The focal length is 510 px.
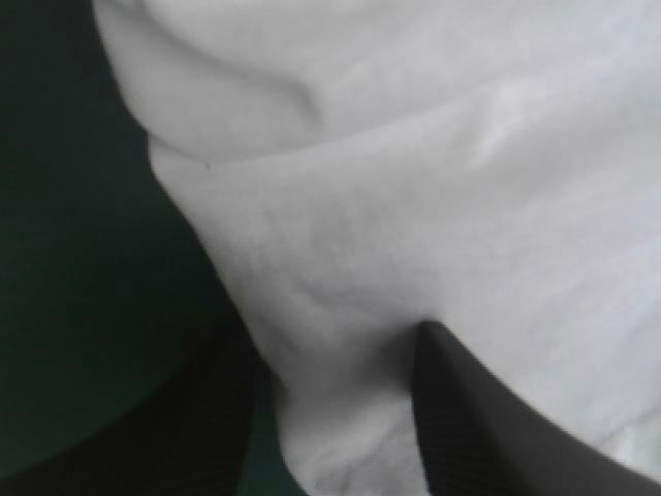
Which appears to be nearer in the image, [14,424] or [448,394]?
[448,394]

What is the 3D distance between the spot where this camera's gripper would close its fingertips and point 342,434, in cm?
1.9

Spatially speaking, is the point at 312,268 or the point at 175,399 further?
the point at 312,268

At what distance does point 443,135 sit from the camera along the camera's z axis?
10.4 centimetres

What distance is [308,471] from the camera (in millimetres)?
127

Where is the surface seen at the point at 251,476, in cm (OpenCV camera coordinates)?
(-2.0, 6.4, 13.0)

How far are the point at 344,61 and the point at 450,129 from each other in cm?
2.6

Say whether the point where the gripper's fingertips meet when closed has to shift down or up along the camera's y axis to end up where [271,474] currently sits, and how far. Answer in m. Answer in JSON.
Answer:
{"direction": "down", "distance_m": 0.032}

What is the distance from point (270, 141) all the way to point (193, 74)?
1.9 centimetres

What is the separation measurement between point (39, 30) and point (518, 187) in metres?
0.099

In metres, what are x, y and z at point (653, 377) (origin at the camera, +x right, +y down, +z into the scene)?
(0.080, 0.038, 0.127)

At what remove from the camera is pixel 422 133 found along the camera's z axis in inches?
4.08

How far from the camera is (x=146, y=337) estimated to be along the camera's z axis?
4.57 inches

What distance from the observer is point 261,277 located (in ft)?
0.352

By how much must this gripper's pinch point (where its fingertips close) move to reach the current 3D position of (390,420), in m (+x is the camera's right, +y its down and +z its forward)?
(0.014, 0.016, 0.004)

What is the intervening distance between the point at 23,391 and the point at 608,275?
13.6cm

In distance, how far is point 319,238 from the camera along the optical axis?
4.23 inches

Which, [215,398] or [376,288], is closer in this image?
[215,398]

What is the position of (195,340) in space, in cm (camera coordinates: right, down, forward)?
(-3.1, 2.7, 11.7)

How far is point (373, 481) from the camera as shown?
0.438ft

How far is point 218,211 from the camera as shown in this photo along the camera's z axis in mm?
104

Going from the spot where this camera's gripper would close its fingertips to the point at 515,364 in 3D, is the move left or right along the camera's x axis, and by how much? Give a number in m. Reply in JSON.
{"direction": "right", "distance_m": 0.044}

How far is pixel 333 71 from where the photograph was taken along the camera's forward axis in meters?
0.098
